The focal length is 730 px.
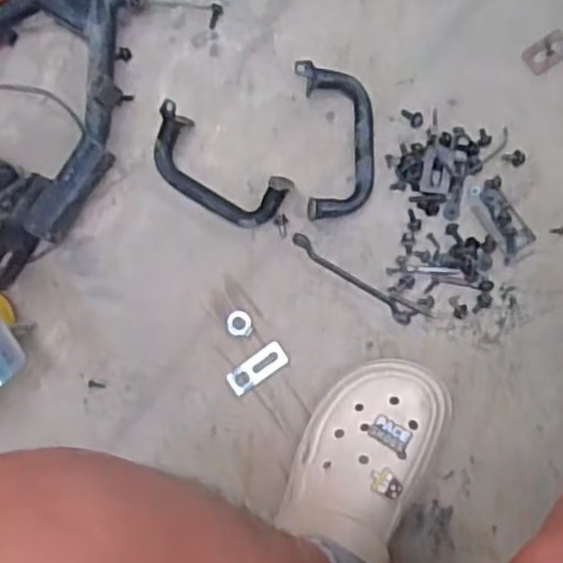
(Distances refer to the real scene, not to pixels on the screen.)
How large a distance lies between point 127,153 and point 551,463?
523 millimetres

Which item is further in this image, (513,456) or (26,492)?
(513,456)

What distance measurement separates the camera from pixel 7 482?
0.239 meters

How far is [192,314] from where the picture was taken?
29.52 inches

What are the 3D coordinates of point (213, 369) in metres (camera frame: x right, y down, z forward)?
(-0.066, 0.089, 0.738)

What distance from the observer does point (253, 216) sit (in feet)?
2.405

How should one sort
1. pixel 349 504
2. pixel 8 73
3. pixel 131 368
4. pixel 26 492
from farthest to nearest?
pixel 8 73 > pixel 131 368 > pixel 349 504 > pixel 26 492

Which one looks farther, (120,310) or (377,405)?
(120,310)

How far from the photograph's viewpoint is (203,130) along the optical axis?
2.538ft

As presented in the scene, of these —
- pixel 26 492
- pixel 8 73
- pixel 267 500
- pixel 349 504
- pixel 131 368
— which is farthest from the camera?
pixel 8 73

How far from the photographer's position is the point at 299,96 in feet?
2.477

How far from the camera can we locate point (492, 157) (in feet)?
2.240

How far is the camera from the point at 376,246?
2.304ft

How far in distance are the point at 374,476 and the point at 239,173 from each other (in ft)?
1.110

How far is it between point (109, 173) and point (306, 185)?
0.674 ft

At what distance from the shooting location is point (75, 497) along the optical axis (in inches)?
9.27

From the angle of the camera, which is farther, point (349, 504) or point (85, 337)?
point (85, 337)

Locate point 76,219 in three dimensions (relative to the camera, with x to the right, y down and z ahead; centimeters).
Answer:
(-20.6, -6.2, 79.4)

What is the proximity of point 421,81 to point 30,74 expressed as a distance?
1.396 ft

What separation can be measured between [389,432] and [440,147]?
0.276 m

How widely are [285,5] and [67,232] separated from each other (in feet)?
1.061

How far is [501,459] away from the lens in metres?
0.645

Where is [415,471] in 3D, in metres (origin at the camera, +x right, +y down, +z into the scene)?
(0.116, 0.164, 0.611)
